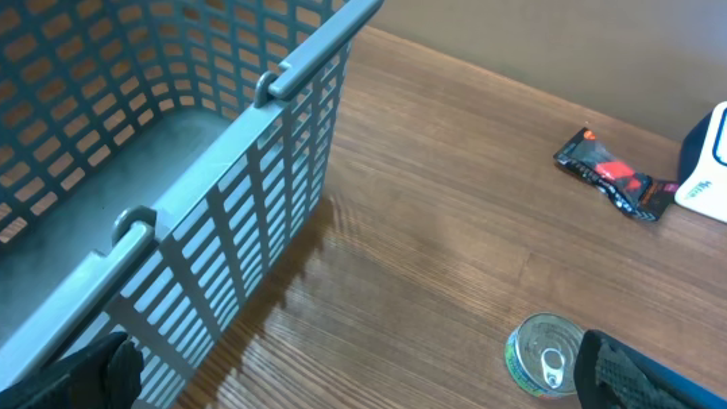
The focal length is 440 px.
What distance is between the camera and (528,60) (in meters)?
0.65

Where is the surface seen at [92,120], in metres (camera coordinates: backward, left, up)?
(-0.445, 0.280, 0.087)

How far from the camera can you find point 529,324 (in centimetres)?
42.1

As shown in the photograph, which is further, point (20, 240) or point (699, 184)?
point (699, 184)

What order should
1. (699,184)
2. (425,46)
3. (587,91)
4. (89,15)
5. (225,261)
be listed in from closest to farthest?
(225,261), (89,15), (699,184), (587,91), (425,46)

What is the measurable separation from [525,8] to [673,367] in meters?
0.47

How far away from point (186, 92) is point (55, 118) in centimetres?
14.3

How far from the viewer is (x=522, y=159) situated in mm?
582

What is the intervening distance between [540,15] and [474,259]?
0.36 meters

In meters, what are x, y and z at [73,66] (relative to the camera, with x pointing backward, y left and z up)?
(-0.406, 0.275, 0.130)

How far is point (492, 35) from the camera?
0.65 m

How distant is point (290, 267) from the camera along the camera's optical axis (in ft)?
1.55

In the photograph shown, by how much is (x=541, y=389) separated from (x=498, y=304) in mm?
96

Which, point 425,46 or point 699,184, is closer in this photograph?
point 699,184

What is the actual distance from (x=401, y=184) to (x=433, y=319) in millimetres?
172

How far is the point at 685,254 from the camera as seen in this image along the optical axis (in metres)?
0.52

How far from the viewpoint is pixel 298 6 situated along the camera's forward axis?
0.36 metres

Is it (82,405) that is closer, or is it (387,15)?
(82,405)

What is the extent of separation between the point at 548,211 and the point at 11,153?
22.35 inches

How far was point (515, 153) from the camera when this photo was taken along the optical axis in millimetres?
587

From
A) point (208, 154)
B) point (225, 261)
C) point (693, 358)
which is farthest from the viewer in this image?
point (693, 358)

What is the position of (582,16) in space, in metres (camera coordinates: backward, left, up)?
(-0.576, -0.290, 0.249)

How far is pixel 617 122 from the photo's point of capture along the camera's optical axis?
634 mm
